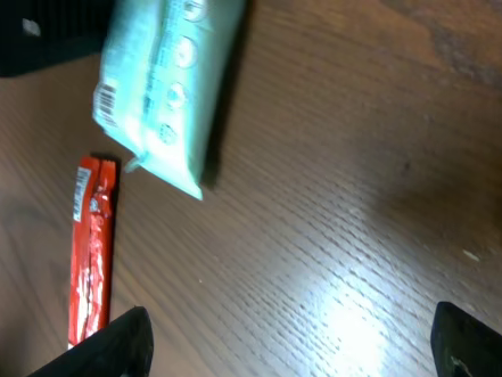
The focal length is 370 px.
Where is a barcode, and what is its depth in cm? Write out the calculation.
Position in the image: (105, 96)
Edge pixels: (106, 84), (106, 120)
Span in the image = 120 - 84 = 36 px
Physical span ≈ 1.8 cm
Depth = focal length × physical span / span in the image = 370 × 1.8 / 36 = 18.5 cm
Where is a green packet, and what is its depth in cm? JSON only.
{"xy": [171, 35], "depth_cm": 15.9}
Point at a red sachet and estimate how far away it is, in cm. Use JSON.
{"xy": [92, 212], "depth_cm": 22.3}
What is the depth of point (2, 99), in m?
0.30
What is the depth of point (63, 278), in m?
0.26
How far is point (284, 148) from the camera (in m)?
0.16
